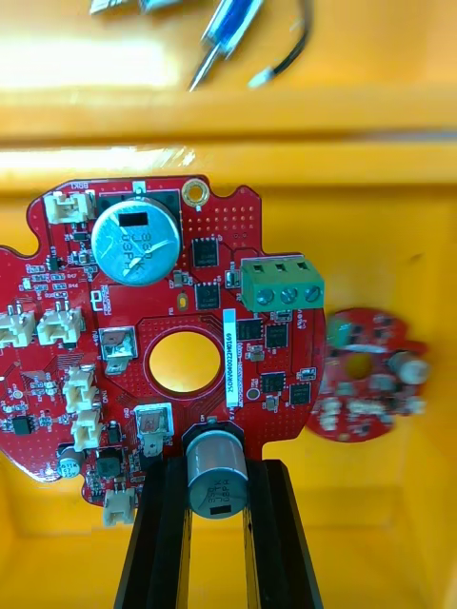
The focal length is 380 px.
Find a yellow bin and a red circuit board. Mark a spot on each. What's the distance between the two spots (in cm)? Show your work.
Yellow bin: at (361, 155), depth ≈ 14.0 cm
Red circuit board: at (340, 404), depth ≈ 23.9 cm
Gap in the image plane ≈ 12.5 cm
Depth gap = 23.9 − 14.0 = 9.9 cm
Straight-line distance = √(gap in the image plane² + depth gap²) = √(12.5² + 9.9²) = 15.9 cm
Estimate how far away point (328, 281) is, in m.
0.22
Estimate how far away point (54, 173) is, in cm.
14.2
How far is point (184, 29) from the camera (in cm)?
17.9
